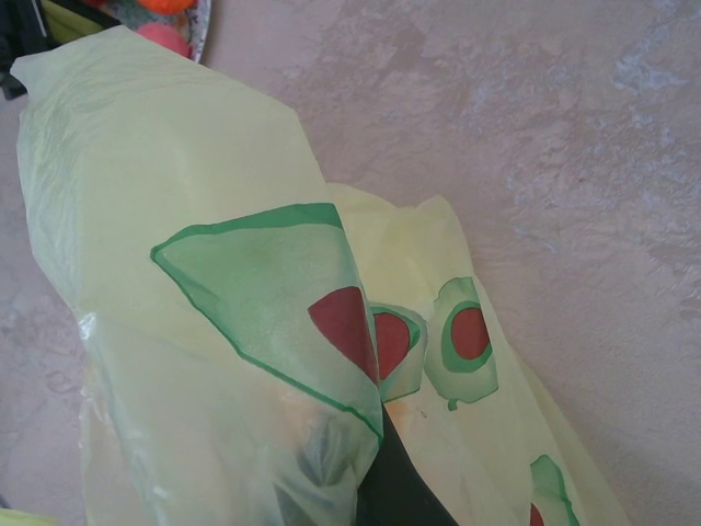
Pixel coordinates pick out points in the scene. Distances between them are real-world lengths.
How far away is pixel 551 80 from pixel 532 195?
2.52 inches

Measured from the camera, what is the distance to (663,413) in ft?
0.635

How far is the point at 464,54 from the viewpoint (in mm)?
257

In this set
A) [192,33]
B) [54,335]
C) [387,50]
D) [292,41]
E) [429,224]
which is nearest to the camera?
[429,224]

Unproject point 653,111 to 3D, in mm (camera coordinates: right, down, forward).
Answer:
(149, -73, 209)

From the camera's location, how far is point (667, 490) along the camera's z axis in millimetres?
190

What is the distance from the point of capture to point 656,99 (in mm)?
209

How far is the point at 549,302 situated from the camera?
22.1cm

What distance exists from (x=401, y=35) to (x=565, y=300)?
19.3cm

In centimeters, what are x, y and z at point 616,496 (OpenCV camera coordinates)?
(12.4, 10.9, 19.8)

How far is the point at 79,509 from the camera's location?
14.55 inches

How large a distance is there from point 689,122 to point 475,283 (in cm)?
12.4

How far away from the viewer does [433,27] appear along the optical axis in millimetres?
269

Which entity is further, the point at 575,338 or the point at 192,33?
the point at 192,33

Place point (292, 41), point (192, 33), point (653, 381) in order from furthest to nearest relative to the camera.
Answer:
point (192, 33)
point (292, 41)
point (653, 381)

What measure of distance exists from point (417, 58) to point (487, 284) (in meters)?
0.149

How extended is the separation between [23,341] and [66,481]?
153 mm

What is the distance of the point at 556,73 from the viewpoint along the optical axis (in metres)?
0.232

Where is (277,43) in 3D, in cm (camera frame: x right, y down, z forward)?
(-5.4, -16.6, 32.8)

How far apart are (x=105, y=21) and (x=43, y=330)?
0.295 metres

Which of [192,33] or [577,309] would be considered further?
[192,33]

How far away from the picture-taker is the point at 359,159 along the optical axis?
282 mm

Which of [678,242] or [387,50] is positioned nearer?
[678,242]
